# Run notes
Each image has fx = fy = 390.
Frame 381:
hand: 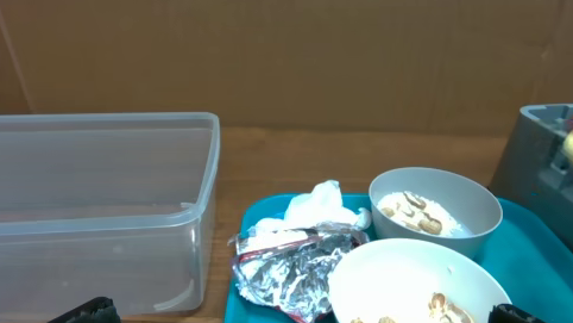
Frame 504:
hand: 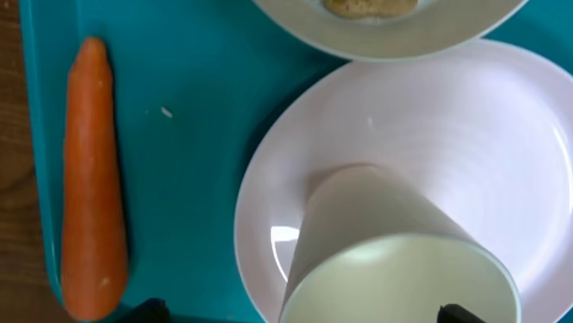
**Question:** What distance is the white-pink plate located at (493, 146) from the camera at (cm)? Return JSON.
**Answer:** {"estimate_cm": 18.1}

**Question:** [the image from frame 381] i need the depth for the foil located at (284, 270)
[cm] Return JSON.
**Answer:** {"estimate_cm": 30.0}

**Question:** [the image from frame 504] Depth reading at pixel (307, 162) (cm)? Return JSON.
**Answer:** {"estimate_cm": 18.8}

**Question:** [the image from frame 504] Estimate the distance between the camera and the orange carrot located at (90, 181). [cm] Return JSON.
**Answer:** {"estimate_cm": 18.3}

